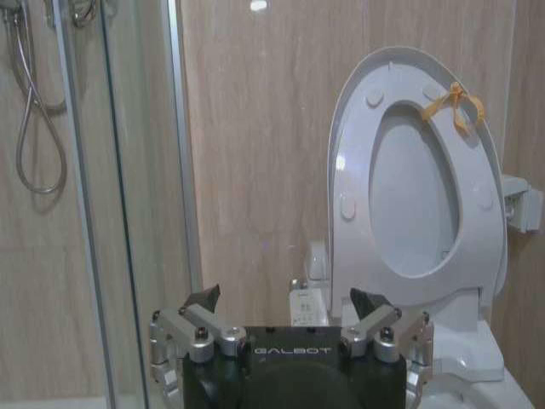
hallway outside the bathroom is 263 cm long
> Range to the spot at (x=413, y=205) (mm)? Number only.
678
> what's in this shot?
A bathroom with a glass shower enclosure on the left, a white toilet with its seat up on the right, and a Galbot gripper in the foreground.
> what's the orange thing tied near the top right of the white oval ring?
a ribbon tied in a bow
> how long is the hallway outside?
The hallway is 263 cm long.
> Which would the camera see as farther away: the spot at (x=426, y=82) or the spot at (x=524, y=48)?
spot at (x=524, y=48)
